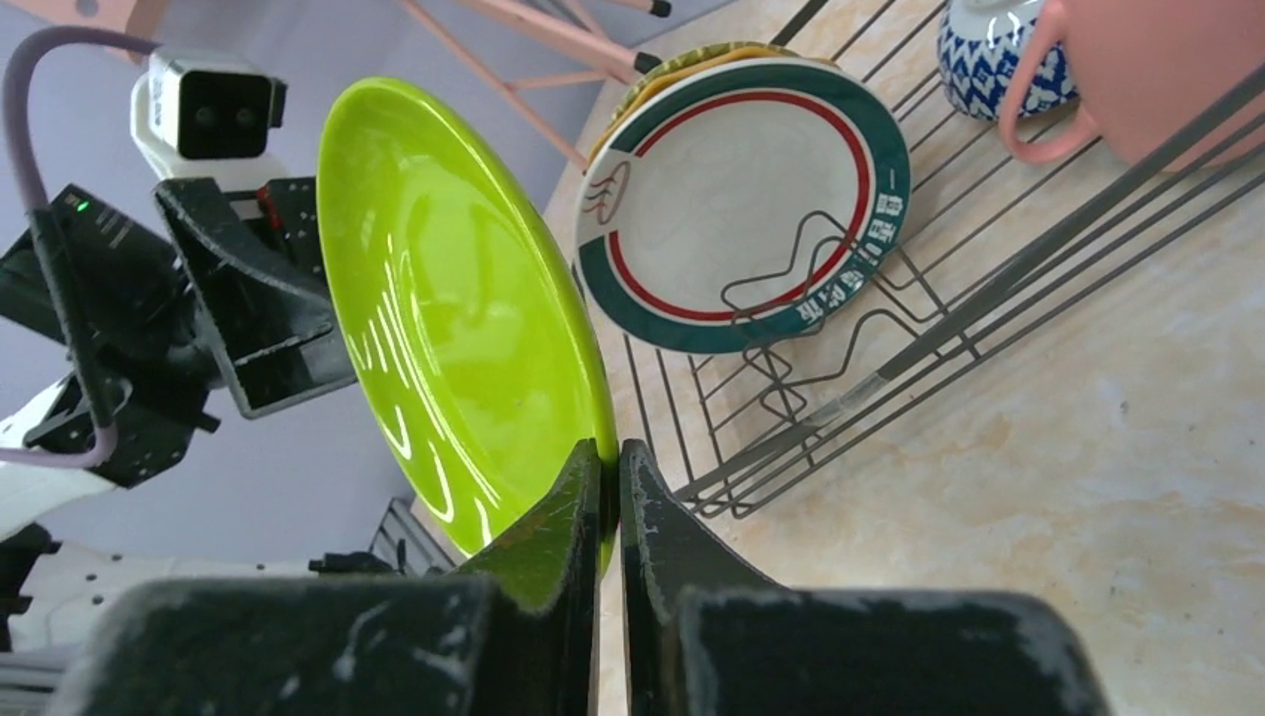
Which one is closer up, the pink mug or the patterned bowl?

pink mug

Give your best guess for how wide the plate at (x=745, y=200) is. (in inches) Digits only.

7.7

